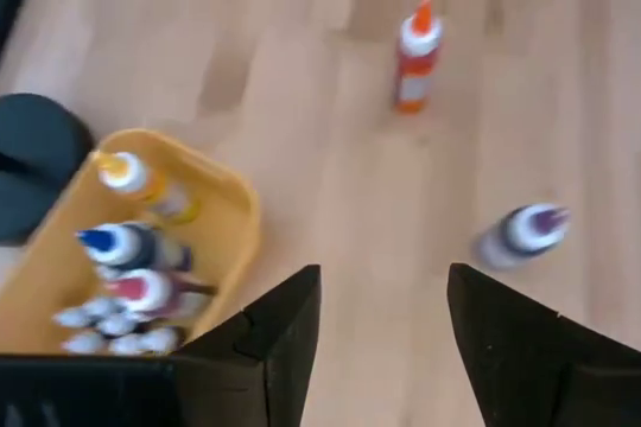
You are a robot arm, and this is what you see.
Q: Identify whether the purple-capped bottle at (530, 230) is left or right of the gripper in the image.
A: right
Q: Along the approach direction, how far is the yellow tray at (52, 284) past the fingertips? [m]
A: 0.174 m
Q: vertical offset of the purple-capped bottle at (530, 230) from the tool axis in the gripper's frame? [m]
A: 0.035 m down
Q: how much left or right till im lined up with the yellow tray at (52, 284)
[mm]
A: 243 mm to the left
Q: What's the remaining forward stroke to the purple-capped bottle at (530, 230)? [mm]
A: 129 mm
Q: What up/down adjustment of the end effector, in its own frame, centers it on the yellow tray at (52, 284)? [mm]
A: 101 mm down
